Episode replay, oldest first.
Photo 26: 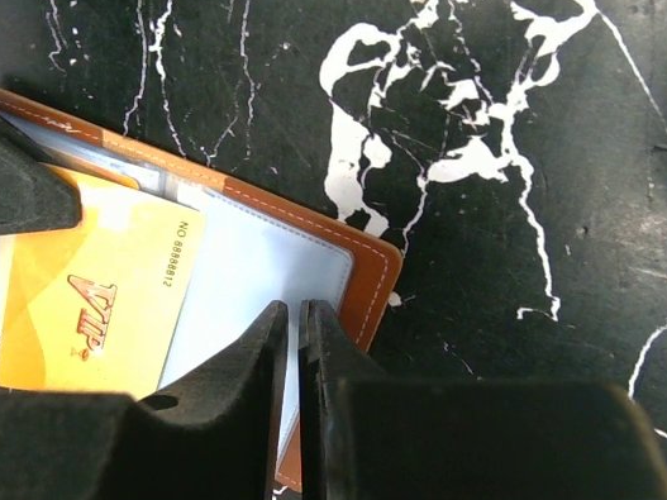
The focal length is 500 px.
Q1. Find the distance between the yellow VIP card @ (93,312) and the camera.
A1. 0.166 meters

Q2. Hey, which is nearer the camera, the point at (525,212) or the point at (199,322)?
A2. The point at (525,212)

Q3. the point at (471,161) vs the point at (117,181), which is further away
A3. The point at (117,181)

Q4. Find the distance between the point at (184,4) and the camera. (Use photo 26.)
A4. 0.133 meters

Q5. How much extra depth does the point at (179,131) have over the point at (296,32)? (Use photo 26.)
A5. 0.023 meters

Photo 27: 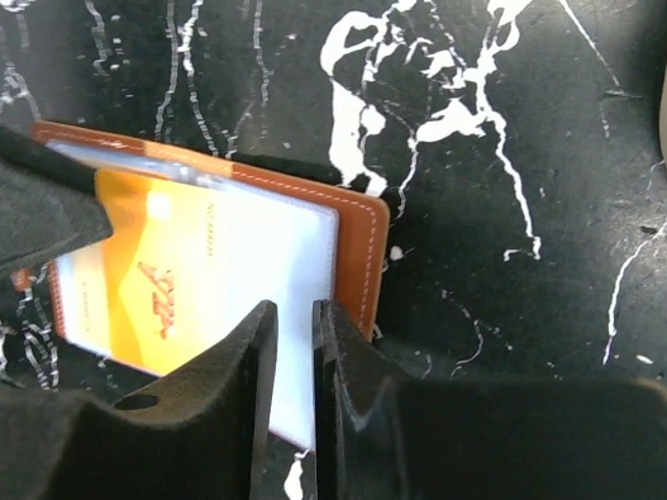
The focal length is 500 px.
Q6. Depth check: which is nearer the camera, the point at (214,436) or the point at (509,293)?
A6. The point at (214,436)

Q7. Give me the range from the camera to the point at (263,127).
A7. 0.167 meters

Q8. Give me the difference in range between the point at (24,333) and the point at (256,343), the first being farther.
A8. 0.151 meters

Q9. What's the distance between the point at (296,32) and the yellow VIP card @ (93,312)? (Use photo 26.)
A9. 0.113 meters

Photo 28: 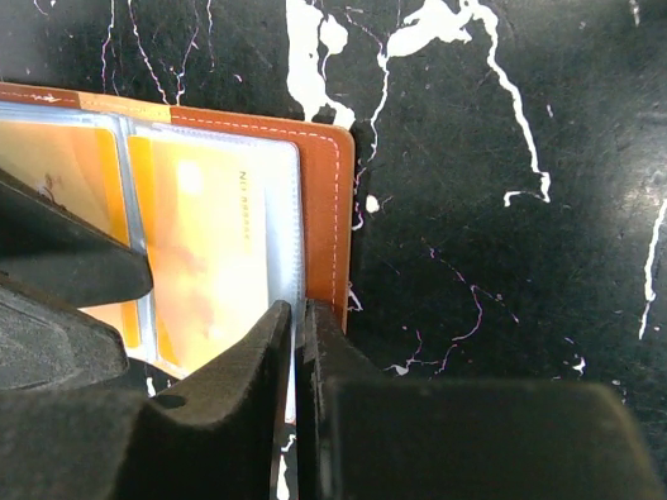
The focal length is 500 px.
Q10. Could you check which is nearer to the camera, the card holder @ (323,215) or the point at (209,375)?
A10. The point at (209,375)

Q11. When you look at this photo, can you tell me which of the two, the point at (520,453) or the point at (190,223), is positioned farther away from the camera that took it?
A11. The point at (190,223)

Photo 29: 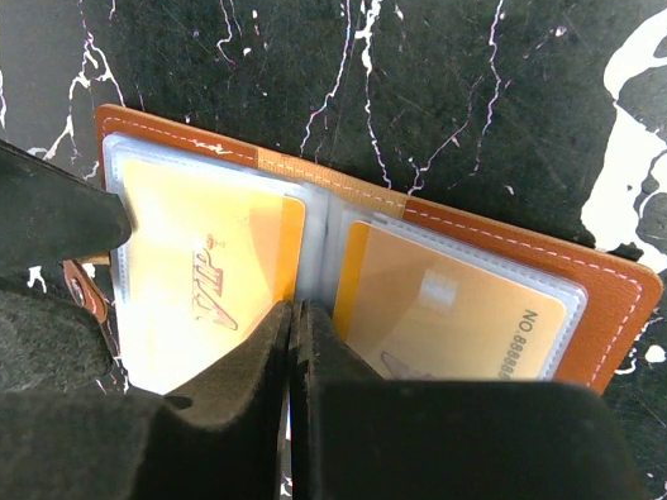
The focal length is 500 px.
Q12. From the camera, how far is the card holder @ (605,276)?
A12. 0.107 meters

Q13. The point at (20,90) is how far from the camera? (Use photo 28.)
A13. 0.173 meters

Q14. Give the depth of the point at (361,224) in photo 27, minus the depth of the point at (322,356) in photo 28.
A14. 0.061 meters

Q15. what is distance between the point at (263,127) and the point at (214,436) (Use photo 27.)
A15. 0.122 meters

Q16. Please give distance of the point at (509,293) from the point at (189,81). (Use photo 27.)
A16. 0.128 meters

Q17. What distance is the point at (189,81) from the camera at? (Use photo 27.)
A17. 0.171 meters

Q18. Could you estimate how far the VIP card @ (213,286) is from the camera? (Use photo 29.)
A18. 0.150 meters

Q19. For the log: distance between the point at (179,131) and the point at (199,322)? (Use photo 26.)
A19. 0.064 meters

